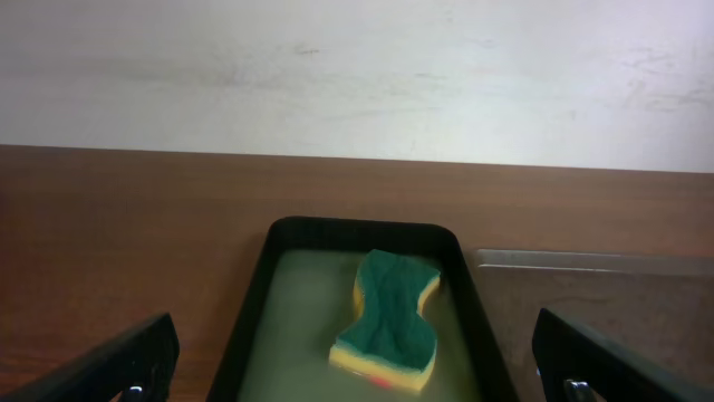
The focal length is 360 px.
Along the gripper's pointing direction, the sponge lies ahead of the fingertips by one hundred twelve millimetres.
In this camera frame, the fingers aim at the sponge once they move down.
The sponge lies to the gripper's right.
